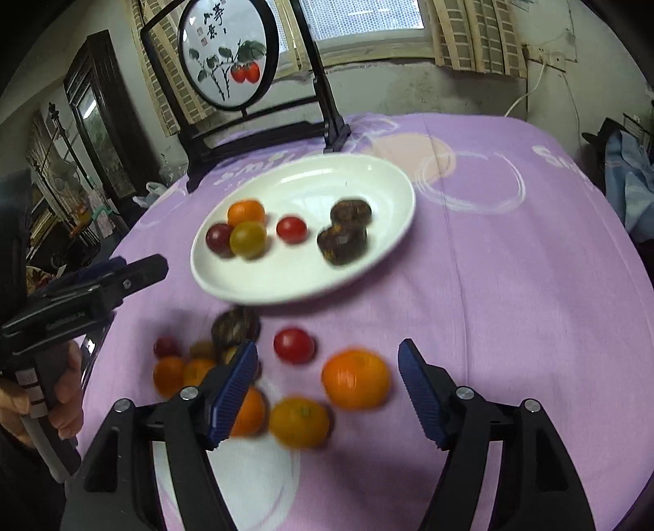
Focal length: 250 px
In the actual world, the red tomato seen at 293,345 is how far from pixel 303,462 (centimetres)? Answer in JSON.
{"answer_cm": 8.3}

Give me the range from the camera to the white plate seen at 294,278. (Unit: centimetres) Answer in JSON.
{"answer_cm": 22.8}

Say whether the red tomato seen at 293,345 is located less than 30 cm from the camera that shot this. Answer in JSON.
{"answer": true}

distance camera pixel 303,462
(Unit: centimetres) Answer in JSON.
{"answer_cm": 13.2}

Estimate the distance from the camera to pixel 496,189. (Unit: centimetres) Answer in JSON.
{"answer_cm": 23.6}

quick check: pixel 258,251 or pixel 304,144 closer to cam? Answer in JSON.
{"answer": "pixel 258,251"}

